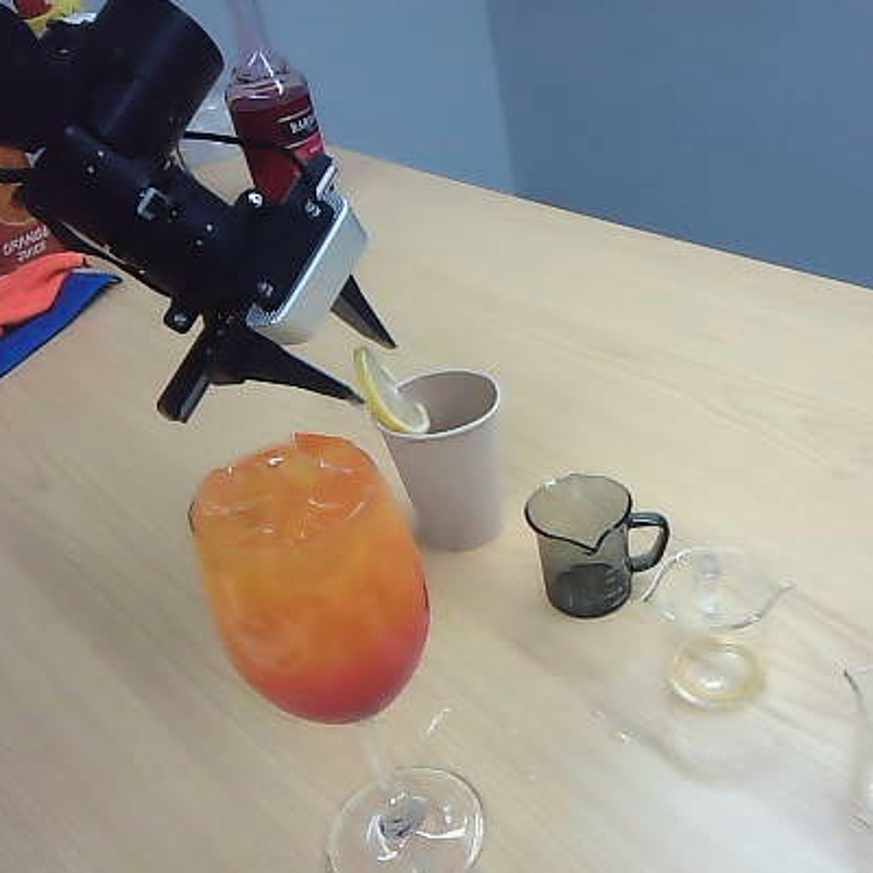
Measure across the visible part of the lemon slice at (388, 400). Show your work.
Physical size: about 5.4 cm
Edge pixels: (354, 364), (418, 433)
Size in pixels = sqrt((418 - 354)^2 + (433 - 364)^2) = 94 px
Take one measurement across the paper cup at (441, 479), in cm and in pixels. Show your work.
Physical size: about 11.1 cm
Edge pixels: (438, 371), (443, 548)
Size in pixels = sqrt((443 - 438)^2 + (548 - 371)^2) = 177 px
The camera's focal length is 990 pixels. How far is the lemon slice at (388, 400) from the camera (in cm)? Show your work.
Distance = focal length * physical size / size in pixels = 990 * 5.4 / 94 = 56.9 cm
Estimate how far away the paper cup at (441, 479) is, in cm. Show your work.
Distance = focal length * physical size / size in pixels = 990 * 11.1 / 177 = 62.1 cm
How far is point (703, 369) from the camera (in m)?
0.755
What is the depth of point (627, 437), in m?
0.699
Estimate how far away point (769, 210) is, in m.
1.663
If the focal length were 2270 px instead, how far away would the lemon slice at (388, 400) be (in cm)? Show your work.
Distance = focal length * physical size / size in pixels = 2270 * 5.4 / 94 = 130.4 cm
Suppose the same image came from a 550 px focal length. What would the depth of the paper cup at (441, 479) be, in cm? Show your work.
Distance = focal length * physical size / size in pixels = 550 * 11.1 / 177 = 34.5 cm
